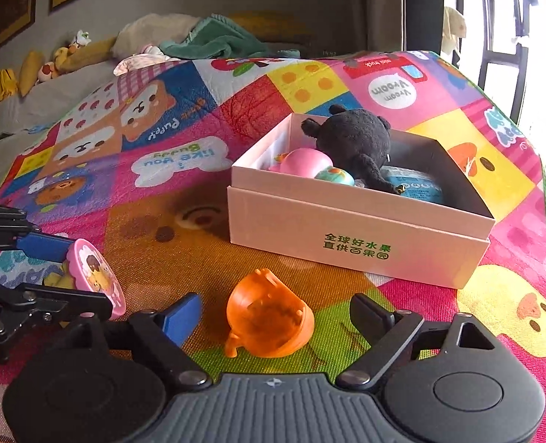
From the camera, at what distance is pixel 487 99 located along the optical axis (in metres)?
0.397

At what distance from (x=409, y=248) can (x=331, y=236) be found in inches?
2.30

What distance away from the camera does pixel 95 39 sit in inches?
38.46

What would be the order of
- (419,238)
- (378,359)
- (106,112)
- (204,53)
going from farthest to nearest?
(204,53) → (106,112) → (419,238) → (378,359)

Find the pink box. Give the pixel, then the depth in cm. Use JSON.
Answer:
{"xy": [348, 236], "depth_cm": 19.0}

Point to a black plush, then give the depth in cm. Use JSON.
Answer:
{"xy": [355, 139], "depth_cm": 24.3}

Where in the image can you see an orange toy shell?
(267, 316)

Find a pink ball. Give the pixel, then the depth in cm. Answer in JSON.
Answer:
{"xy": [305, 162], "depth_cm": 22.7}

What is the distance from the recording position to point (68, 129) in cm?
52.5

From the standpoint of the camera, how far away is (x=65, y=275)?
12.7 cm

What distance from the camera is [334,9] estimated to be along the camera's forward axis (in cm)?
82.7

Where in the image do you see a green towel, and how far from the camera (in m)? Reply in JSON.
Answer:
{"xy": [214, 40], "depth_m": 0.799}

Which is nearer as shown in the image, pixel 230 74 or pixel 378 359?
pixel 378 359

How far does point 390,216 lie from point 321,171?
0.074 m

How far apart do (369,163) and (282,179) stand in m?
0.101

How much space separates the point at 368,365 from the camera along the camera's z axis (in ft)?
0.198

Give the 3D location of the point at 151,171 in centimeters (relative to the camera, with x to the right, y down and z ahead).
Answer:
(-16.7, -6.9, 35.0)

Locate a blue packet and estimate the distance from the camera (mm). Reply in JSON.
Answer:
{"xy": [414, 186], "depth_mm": 233}

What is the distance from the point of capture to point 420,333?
76 mm

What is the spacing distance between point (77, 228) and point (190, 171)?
16.3 cm

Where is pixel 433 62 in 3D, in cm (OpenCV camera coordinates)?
(32.9, -33.4, 43.2)

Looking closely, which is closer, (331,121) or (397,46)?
(331,121)

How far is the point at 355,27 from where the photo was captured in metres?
0.699
